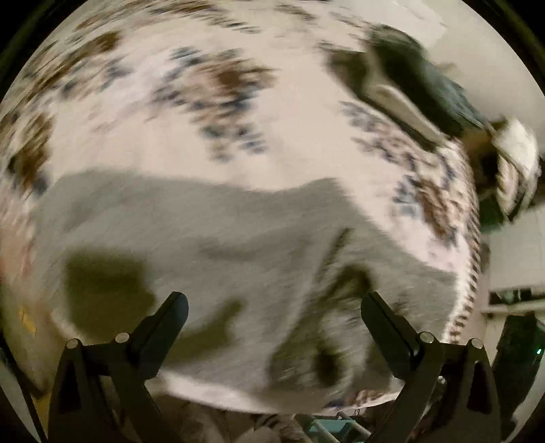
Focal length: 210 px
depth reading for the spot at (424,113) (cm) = 32
